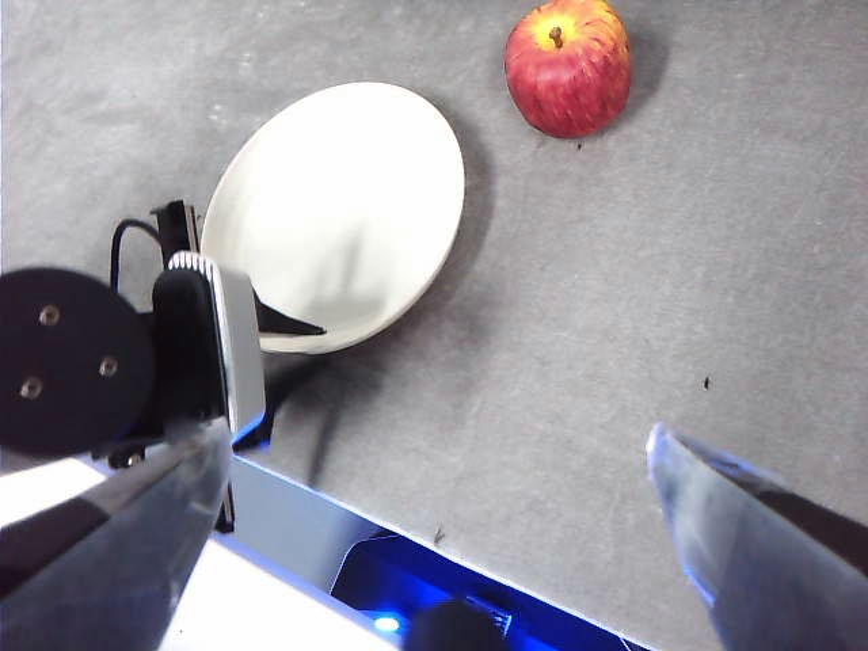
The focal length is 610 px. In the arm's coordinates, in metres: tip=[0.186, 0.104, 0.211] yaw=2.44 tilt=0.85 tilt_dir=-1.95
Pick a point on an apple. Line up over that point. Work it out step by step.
Apple: pixel (568, 65)
Spot straight below the gripper: (577, 530)
Offset right in the image: about 0.025 m
Offset up in the image: about 0.229 m
Image right, in the arm's axes = (cos(yaw), sin(yaw)) = (cos(2.44), sin(2.44)) = (-0.764, 0.645)
Image up, in the arm's axes = (-sin(yaw), cos(yaw)) = (-0.645, -0.764)
Move = offset right * image right + offset up * image up = 0.025 * (-0.764, 0.645) + 0.229 * (-0.645, -0.764) = (-0.167, -0.159) m
Goal = tip + move = (0.186, 0.104) + (-0.167, -0.159) = (0.019, -0.055) m
Distance to move = sqrt((-0.167)^2 + (-0.159)^2) = 0.231 m
Lined up already (within 0.02 m)? 0.231 >= 0.02, so no
